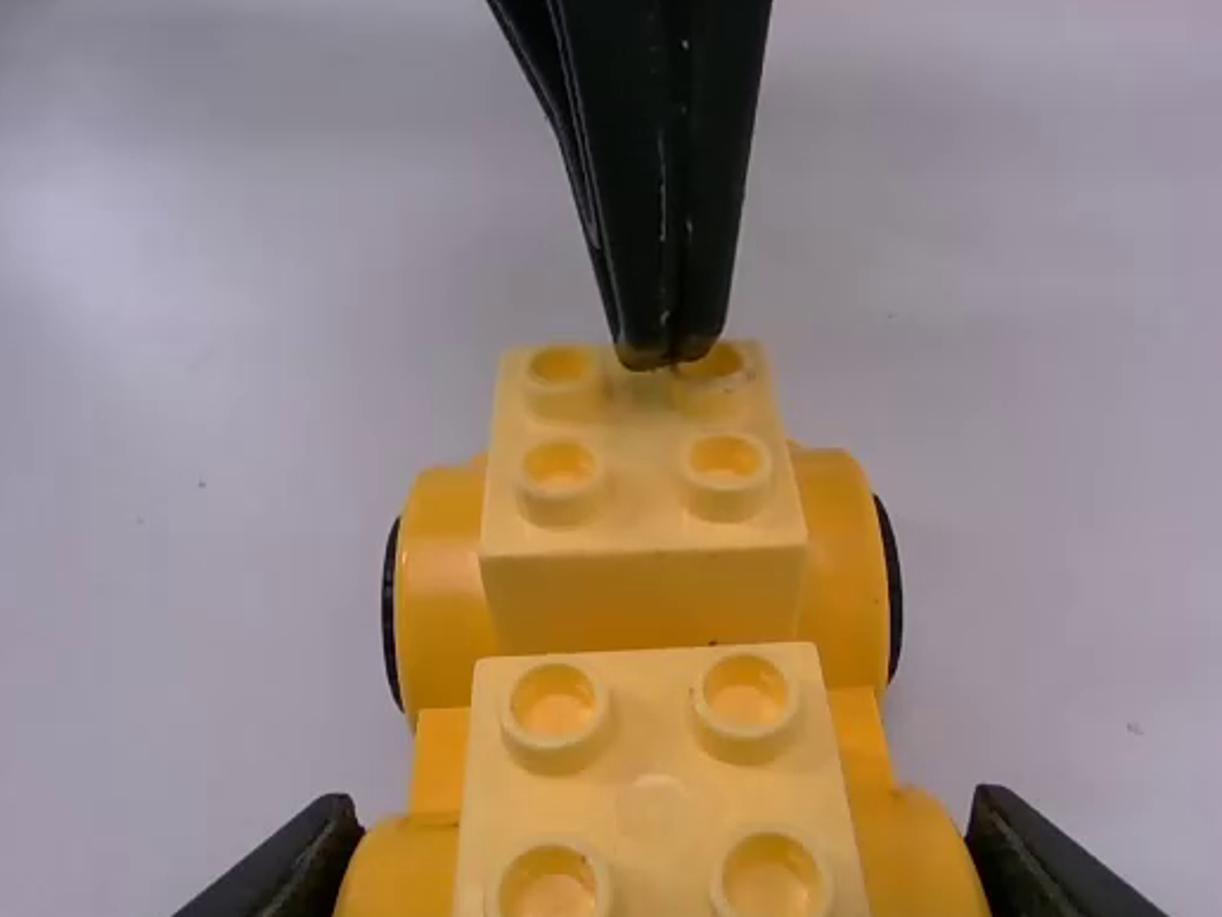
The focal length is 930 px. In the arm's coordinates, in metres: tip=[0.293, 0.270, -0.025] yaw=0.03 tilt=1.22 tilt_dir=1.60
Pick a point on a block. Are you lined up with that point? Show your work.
Block: pixel (657, 908)
Spot straight below the gripper: (670, 846)
Offset right in the picture: about -0.001 m
Offset up in the picture: about -0.013 m
Picture right, in the arm's axes = (cos(yaw), sin(yaw)) = (cos(0.03), sin(0.03)) = (1.000, 0.030)
Picture up, in the arm's axes = (-sin(yaw), cos(yaw)) = (-0.030, 1.000)
Move = offset right * picture right + offset up * picture up = -0.001 * (1.000, 0.030) + (-0.013) * (-0.030, 1.000) = (-0.001, -0.013) m
Goal = tip + move = (0.293, 0.270) + (-0.001, -0.013) = (0.292, 0.257) m
Length of the move = sqrt((-0.001)^2 + (-0.013)^2) = 0.013 m
Lined up (within 0.02 m)? 0.013 < 0.02, so yes
